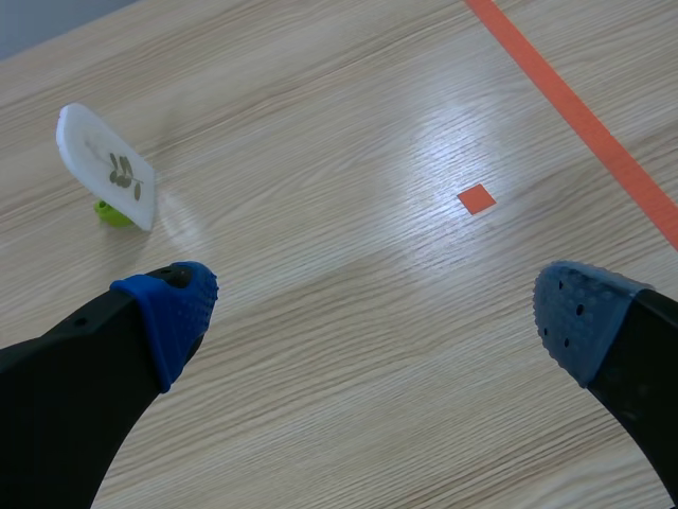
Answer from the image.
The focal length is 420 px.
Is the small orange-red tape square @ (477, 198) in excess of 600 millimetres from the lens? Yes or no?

no

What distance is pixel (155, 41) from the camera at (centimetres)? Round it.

43 centimetres or so.

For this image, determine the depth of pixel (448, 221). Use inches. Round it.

Around 12 inches.

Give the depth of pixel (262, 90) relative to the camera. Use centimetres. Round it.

I'd say 38 centimetres.

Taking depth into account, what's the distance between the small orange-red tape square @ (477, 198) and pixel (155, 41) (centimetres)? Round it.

approx 37 centimetres

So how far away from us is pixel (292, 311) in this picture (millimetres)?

301 millimetres from the camera.

